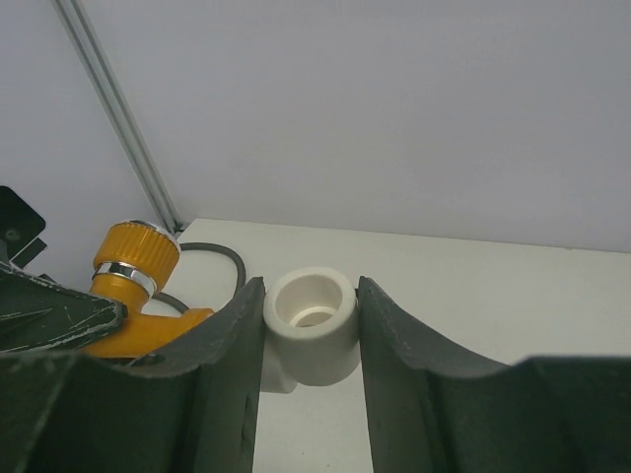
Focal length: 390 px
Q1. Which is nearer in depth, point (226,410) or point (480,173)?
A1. Point (226,410)

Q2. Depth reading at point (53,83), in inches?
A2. 22.6 in

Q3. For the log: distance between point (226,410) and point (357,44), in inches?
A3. 20.4 in

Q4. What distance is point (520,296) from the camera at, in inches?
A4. 21.1 in

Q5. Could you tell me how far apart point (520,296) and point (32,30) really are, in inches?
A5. 30.8 in

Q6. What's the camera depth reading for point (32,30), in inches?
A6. 21.3 in

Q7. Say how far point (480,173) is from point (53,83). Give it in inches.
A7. 25.7 in

